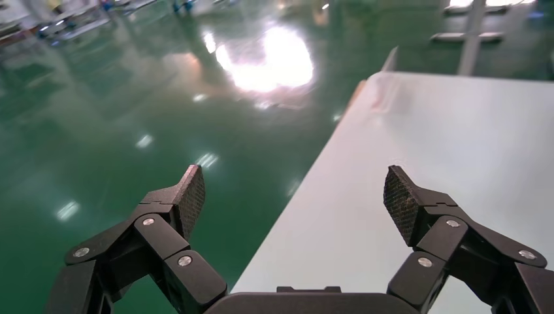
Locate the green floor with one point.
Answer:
[130,131]

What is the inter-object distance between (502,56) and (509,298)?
3.085 meters

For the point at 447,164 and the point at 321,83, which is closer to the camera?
the point at 447,164

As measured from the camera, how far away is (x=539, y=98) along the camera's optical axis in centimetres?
75.5

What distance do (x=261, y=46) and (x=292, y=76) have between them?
0.855 meters

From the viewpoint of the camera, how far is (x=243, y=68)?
308.2 cm

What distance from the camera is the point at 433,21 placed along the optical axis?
3259mm

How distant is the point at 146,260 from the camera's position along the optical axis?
0.344ft

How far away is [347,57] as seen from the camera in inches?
116.00

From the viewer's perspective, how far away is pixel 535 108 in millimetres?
731

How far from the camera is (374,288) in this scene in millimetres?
476

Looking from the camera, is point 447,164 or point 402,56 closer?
point 447,164

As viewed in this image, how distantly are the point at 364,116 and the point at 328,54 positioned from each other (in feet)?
8.097

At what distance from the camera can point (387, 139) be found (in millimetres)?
733

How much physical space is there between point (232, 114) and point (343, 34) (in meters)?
1.797

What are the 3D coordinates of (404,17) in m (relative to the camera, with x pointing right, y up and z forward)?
(1.532, 1.727, 3.420)

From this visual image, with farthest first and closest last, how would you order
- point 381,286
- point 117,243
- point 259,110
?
point 259,110, point 381,286, point 117,243

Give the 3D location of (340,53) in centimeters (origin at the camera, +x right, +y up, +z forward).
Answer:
(66.5, 114.3, 302.5)
